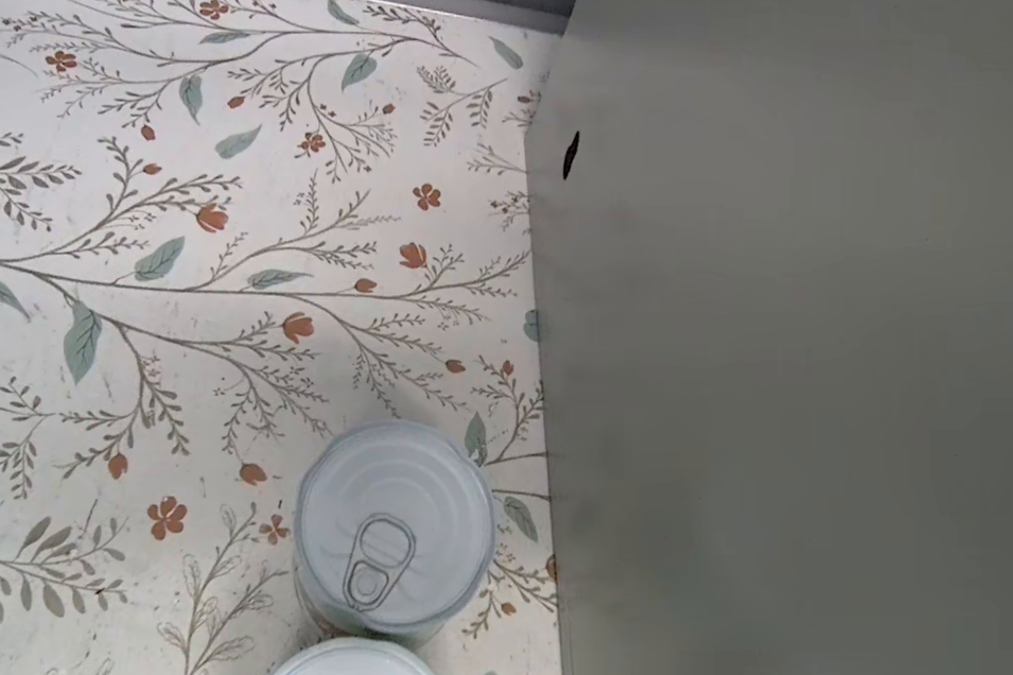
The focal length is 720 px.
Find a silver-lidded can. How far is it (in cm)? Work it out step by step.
Pixel: (391, 499)
Opposite edges: (379, 633), (410, 422)
Span in the image = √((410 - 379)² + (633 - 422)²) = 213 px
Physical span ≈ 7.4 cm
Distance from the camera = focal length × physical span / span in the image = 720 × 7.4 / 213 = 25.0 cm
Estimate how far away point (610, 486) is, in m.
0.275
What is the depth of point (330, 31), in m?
0.441
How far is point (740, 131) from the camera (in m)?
0.202
